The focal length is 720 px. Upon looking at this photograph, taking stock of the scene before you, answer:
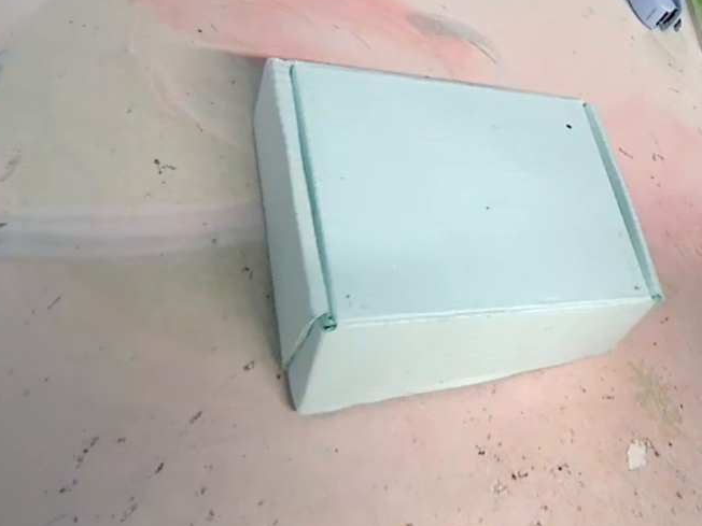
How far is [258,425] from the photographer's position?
10.69 inches

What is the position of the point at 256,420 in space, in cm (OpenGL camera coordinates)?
(-2.7, -4.8, -27.2)

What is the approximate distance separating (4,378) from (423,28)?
0.238 m

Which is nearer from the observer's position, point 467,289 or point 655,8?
point 467,289

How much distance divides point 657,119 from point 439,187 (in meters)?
0.216

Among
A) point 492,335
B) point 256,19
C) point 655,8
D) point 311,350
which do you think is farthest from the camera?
point 655,8

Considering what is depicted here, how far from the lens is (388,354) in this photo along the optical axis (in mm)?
266

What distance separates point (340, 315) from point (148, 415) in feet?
0.219

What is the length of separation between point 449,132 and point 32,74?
0.506 ft

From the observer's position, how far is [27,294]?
0.269 metres

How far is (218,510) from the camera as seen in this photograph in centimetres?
25.7

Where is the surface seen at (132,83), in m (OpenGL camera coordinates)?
(-0.081, 0.068, -0.314)

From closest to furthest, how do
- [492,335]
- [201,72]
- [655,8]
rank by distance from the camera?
1. [492,335]
2. [201,72]
3. [655,8]

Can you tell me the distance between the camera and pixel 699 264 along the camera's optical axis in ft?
1.239

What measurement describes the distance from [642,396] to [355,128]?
6.94 inches

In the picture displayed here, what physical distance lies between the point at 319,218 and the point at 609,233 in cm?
12.9

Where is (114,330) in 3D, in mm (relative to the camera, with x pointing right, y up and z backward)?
(-72, -19, -271)

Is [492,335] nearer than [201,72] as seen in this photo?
Yes

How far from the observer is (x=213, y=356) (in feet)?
0.909

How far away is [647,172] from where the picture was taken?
15.61 inches

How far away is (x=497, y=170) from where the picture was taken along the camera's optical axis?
0.977ft

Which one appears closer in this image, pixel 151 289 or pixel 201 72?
pixel 151 289

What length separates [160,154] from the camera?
0.305 metres
